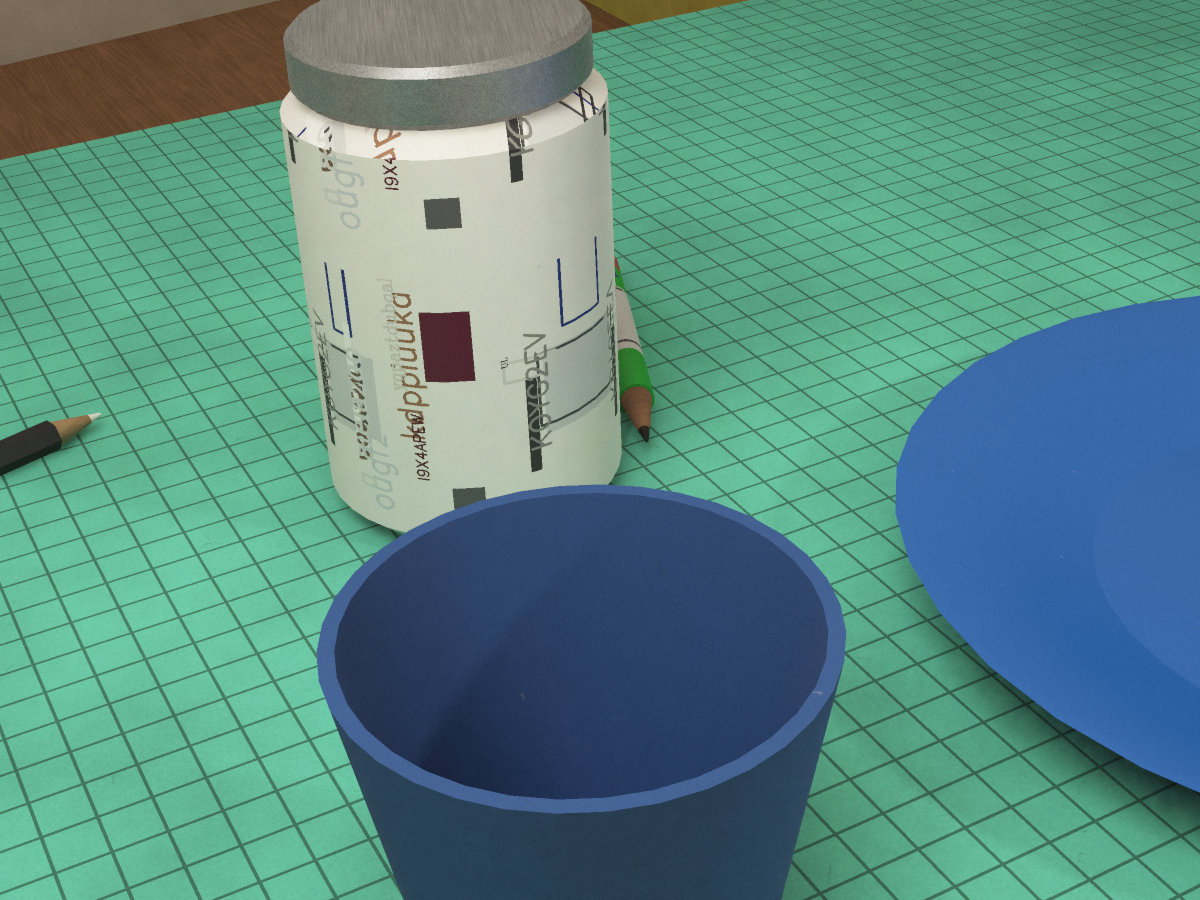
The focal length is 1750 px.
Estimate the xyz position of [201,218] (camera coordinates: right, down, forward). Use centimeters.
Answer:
(-14.8, -8.6, 65.0)

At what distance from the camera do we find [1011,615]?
40.3 centimetres

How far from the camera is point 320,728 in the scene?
40.2 cm

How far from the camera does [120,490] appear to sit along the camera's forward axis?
0.492 m

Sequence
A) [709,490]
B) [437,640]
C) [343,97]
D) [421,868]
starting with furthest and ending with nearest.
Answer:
[709,490]
[343,97]
[437,640]
[421,868]

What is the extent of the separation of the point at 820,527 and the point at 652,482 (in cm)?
5.0

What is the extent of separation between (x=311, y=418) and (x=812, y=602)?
9.87 inches

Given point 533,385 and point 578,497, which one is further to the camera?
point 533,385

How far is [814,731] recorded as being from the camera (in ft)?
0.921

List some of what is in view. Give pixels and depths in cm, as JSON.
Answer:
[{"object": "jar", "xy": [455, 248], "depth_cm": 41.1}]

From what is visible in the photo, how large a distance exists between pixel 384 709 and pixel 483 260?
0.133 meters

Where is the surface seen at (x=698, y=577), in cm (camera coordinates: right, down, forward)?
(1.9, 2.4, 33.4)

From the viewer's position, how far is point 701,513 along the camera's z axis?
1.078 feet

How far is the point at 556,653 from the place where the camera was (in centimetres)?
34.6

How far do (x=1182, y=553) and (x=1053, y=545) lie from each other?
3.3 centimetres

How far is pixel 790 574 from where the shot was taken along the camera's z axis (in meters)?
0.315

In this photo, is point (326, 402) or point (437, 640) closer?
point (437, 640)

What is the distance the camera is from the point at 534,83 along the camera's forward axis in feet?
1.320
